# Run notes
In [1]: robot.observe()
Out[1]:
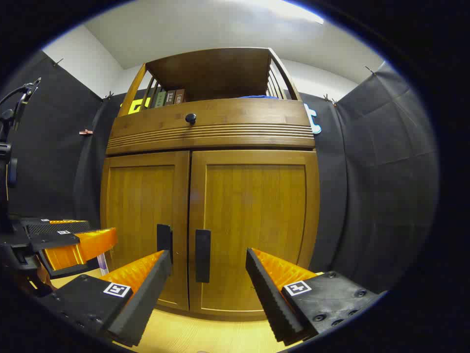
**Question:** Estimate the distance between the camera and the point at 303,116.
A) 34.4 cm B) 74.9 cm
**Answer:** A

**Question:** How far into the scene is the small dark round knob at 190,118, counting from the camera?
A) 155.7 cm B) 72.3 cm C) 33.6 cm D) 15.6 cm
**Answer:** C

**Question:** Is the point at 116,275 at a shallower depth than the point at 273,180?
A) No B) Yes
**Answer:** B

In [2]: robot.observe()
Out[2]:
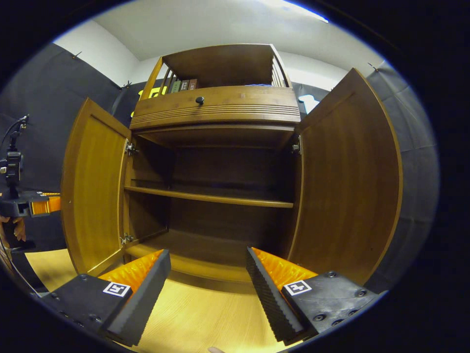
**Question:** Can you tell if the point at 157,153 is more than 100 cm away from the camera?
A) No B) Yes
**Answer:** A

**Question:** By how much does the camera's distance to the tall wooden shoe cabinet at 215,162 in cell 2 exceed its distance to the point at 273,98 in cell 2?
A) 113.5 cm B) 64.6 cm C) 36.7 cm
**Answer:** C

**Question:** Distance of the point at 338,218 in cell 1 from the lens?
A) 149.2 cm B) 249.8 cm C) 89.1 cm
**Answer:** C

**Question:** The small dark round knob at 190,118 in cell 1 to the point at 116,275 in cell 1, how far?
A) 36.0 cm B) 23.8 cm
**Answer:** A

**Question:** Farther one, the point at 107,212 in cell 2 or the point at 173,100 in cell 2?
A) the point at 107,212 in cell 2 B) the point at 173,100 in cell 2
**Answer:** B

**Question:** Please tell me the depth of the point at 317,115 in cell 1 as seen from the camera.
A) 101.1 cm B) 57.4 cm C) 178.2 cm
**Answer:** A

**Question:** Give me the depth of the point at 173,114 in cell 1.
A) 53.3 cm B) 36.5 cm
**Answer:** B

